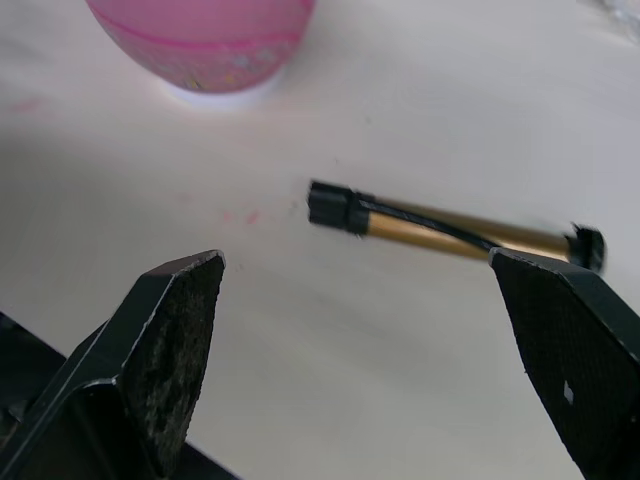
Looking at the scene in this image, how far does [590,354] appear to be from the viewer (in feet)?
0.211

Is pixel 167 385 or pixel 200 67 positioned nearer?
pixel 167 385

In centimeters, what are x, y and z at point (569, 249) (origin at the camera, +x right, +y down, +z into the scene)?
(15.8, 0.8, 24.5)

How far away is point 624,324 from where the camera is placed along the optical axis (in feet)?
0.201

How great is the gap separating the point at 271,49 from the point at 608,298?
0.272 meters

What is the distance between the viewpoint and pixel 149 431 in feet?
0.201

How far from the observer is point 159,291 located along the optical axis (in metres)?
0.069

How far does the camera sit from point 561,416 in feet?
0.235

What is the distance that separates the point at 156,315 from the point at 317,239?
0.221m

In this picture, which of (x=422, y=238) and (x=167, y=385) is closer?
(x=167, y=385)

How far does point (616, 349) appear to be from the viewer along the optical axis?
5.9 centimetres

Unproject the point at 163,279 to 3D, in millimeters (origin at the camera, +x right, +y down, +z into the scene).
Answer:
(-29, 8, 72)

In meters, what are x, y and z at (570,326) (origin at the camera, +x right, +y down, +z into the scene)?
(0.045, 0.016, 0.069)

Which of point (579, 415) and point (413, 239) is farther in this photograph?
point (413, 239)

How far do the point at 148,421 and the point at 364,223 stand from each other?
0.208 m

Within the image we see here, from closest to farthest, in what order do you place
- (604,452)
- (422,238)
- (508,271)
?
(604,452), (508,271), (422,238)

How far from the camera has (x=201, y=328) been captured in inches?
3.31

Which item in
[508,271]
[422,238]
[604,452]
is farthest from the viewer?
[422,238]

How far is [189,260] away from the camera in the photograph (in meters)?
0.088

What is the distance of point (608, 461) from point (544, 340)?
0.87 inches

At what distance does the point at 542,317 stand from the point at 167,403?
7.3 centimetres

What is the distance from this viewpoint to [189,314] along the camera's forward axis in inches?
3.05

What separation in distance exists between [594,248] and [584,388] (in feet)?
0.718
